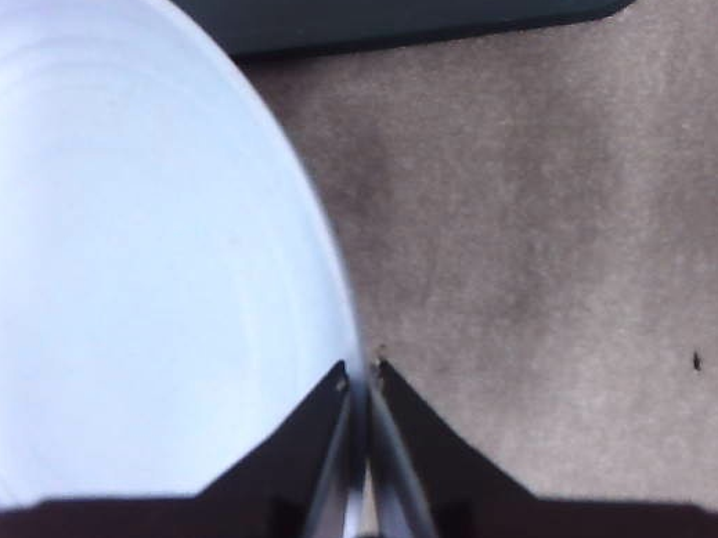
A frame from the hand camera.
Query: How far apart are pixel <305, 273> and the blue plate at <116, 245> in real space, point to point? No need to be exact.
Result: Approximately 0.06 m.
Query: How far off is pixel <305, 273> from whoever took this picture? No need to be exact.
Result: Depth: 0.16 m.
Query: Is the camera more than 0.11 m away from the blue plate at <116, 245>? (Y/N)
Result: Y.
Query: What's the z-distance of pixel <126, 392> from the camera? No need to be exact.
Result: Approximately 0.19 m.
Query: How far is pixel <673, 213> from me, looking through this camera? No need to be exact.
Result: Its depth is about 0.21 m.
